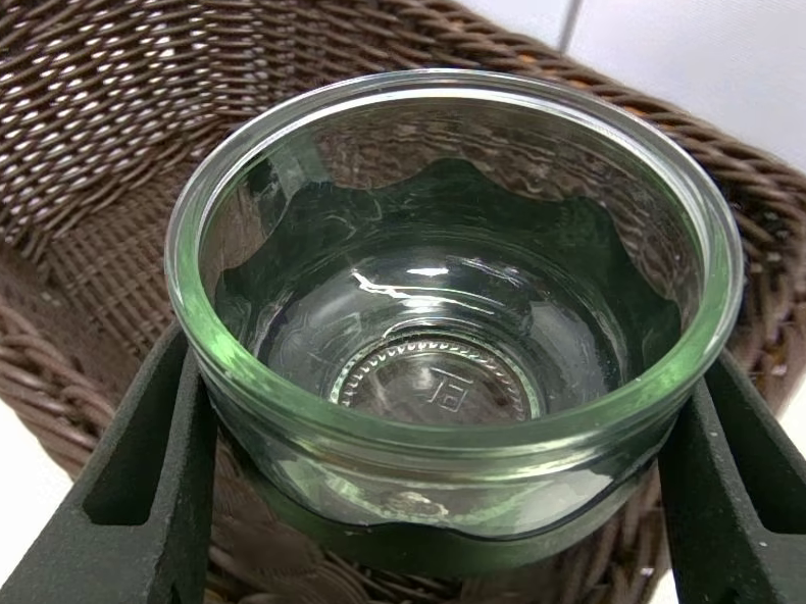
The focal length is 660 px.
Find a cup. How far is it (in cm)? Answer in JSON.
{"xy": [452, 249], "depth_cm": 13.7}
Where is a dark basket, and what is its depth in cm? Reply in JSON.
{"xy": [8, 124], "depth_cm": 26.2}
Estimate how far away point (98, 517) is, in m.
0.084
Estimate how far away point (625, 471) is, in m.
0.091
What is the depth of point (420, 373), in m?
0.137
